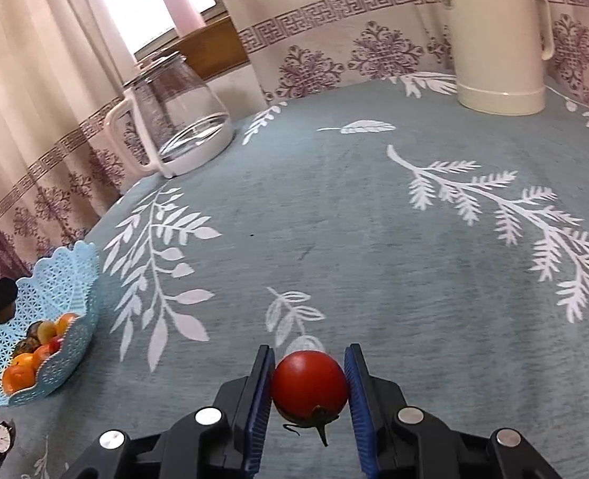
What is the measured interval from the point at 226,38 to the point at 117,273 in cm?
52.9

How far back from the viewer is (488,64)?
0.961 feet

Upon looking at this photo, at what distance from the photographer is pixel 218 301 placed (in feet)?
0.80

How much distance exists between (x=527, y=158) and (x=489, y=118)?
0.332ft

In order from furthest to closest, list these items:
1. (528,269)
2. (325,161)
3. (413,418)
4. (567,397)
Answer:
(325,161), (528,269), (567,397), (413,418)

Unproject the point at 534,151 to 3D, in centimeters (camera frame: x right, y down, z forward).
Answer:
(22.4, -9.0, 24.0)

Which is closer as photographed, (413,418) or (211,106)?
(413,418)

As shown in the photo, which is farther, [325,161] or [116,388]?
[325,161]

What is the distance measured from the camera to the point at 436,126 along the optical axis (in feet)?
1.08

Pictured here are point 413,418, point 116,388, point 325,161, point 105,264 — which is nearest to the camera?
point 413,418

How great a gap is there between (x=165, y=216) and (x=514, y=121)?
1.446 feet

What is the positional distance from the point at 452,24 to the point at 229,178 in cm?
34.4

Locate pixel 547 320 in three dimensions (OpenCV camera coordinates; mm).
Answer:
(138, 41, 134)

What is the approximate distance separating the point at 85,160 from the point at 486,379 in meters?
0.96

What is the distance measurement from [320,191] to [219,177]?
17.1 centimetres

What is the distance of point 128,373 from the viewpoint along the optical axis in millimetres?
219

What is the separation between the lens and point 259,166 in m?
0.39

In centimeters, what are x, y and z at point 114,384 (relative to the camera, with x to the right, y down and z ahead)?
(-14.6, 11.2, 21.3)

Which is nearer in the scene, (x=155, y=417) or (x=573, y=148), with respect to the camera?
(x=155, y=417)

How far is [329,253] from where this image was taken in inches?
9.48

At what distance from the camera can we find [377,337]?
0.17 metres

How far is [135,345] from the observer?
0.24 meters

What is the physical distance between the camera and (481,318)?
155 millimetres
